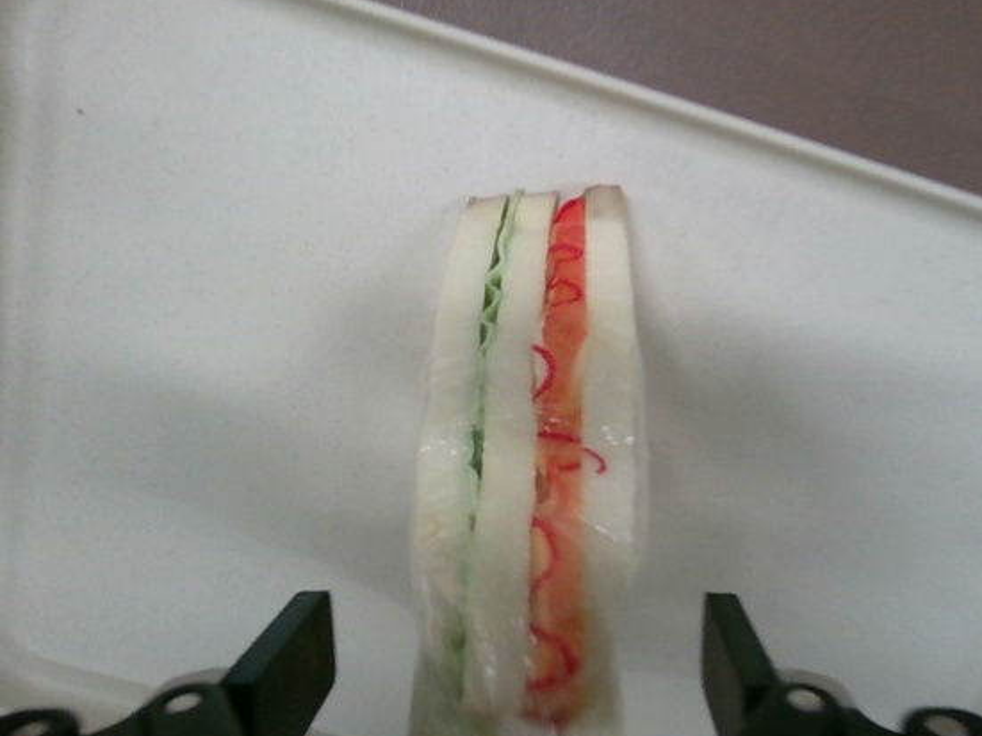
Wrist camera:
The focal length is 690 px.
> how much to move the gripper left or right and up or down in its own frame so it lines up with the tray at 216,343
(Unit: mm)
left: 103mm, up: 56mm
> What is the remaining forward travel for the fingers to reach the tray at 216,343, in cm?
6.8cm
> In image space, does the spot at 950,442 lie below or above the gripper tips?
above
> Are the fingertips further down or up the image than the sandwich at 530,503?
down
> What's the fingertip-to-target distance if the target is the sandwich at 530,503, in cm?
2.8cm
